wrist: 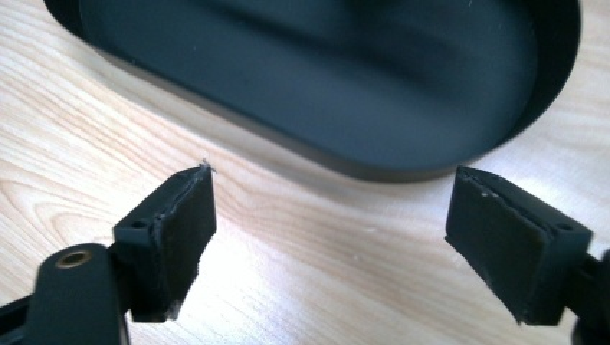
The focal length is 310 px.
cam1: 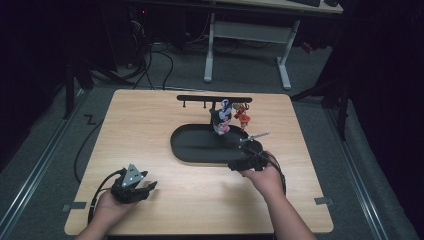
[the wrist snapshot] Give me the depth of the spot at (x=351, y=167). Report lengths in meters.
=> 0.159 m
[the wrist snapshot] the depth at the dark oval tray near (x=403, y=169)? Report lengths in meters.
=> 0.157 m
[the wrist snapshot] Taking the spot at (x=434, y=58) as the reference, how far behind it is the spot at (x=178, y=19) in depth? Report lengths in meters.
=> 0.027 m
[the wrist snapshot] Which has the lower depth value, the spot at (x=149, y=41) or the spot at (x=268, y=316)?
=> the spot at (x=268, y=316)
